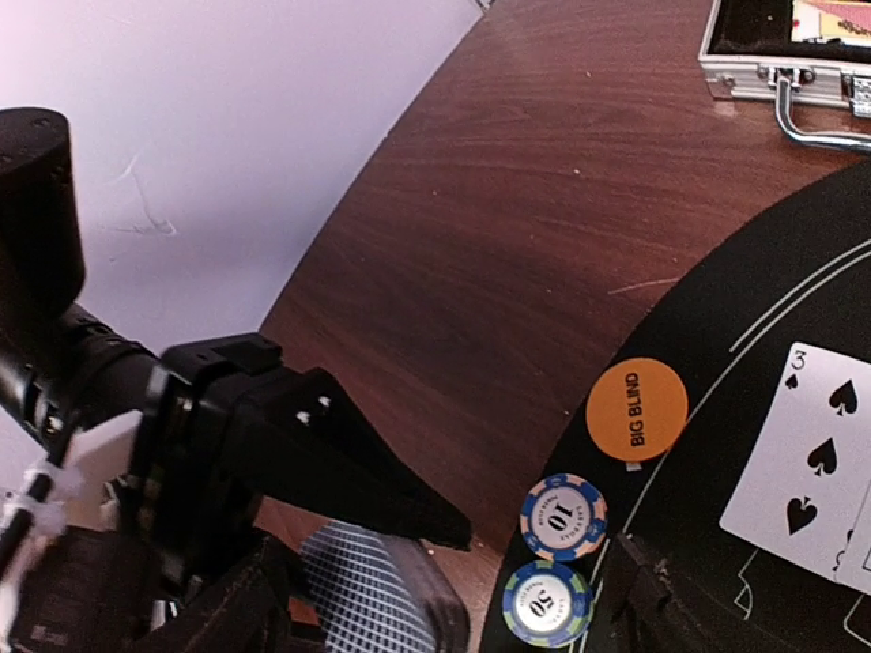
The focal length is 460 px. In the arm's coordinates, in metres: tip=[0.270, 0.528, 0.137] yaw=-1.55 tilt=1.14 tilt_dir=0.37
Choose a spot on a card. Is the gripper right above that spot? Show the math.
Card: at (796, 499)
Spot straight below the gripper: (615, 572)
Offset right in the picture ~ 0.081 m
Offset up in the picture ~ 0.010 m
Picture right, in the arm's axes = (cos(yaw), sin(yaw)) = (cos(-1.55), sin(-1.55)) = (0.021, -1.000)
Picture up, in the arm's axes = (-sin(yaw), cos(yaw)) = (1.000, 0.021)
Move = offset right * picture right + offset up * picture up = 0.081 * (0.021, -1.000) + 0.010 * (1.000, 0.021) = (0.012, -0.081) m
Goal = tip + move = (0.270, 0.528) + (0.012, -0.081) = (0.282, 0.447) m
Distance to move = sqrt(0.012**2 + (-0.081)**2) = 0.082 m
Lined up (within 0.02 m)? 0.082 >= 0.02, so no
